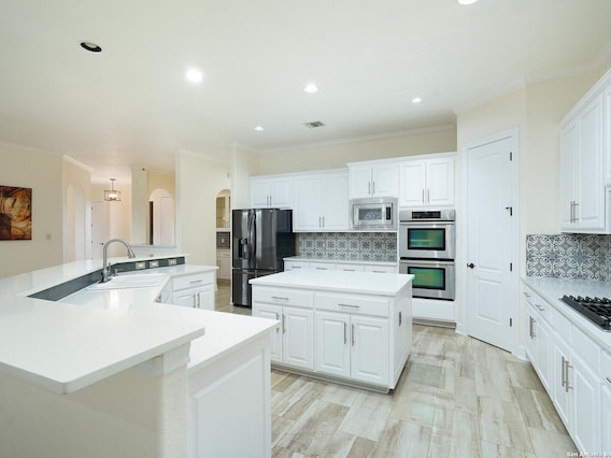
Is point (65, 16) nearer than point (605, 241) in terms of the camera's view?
Yes

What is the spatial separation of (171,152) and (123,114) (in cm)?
205

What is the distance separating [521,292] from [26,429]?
3.65 m

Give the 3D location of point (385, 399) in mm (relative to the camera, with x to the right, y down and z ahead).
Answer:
(606, 1280, 2319)

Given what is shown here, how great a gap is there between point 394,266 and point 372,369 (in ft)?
7.09

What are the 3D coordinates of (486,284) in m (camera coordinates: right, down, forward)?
(2.02, 0.62, 3.39)

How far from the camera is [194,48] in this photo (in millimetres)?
2534

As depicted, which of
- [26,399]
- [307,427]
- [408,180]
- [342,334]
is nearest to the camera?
[26,399]

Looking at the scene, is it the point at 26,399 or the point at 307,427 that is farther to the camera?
the point at 307,427

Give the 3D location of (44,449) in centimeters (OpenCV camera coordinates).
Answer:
(-90, 76, 111)

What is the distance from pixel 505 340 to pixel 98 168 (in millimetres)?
8688

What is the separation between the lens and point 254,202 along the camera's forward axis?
569 cm

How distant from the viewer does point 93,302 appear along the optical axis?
191cm

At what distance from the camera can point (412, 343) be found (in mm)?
3464

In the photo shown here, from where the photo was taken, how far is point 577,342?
5.34ft

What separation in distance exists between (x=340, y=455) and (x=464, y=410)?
3.29ft

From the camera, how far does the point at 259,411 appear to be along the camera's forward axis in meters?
1.33

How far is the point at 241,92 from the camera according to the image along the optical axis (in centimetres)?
340

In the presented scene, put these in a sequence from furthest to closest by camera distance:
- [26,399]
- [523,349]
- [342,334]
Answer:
1. [523,349]
2. [342,334]
3. [26,399]

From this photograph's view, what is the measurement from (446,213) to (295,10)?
291 centimetres

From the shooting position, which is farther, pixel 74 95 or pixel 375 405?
pixel 74 95

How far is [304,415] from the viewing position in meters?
2.15

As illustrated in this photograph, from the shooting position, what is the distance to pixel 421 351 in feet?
10.6
